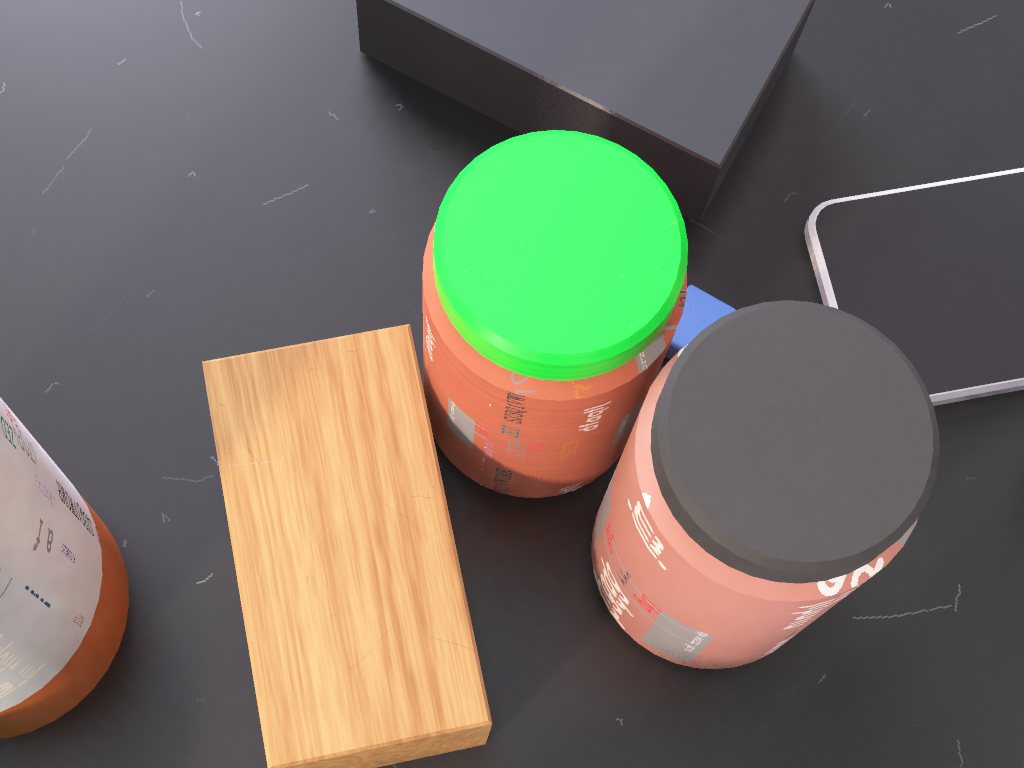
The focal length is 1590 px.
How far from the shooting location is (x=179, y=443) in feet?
1.55

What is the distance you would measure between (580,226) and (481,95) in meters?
0.14

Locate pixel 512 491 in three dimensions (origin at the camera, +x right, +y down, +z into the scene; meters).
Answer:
(0.000, 0.031, 0.463)

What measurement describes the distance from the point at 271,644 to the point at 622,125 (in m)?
0.18

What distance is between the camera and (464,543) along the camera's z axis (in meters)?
0.47

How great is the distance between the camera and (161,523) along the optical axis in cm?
46.6

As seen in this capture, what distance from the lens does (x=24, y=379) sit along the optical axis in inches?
18.81

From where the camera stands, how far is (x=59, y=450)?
47.1 cm

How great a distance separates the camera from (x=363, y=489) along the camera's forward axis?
418 millimetres

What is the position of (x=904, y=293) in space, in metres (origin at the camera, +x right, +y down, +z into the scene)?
(0.122, -0.028, 0.492)

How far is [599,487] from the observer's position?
476 millimetres

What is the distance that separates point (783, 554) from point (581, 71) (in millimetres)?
191

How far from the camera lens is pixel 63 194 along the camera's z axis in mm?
497

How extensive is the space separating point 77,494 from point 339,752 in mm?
96

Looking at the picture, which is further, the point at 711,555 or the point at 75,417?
the point at 75,417

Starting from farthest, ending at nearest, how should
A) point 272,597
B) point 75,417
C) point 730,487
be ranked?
point 75,417, point 272,597, point 730,487

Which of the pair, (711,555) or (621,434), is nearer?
(711,555)
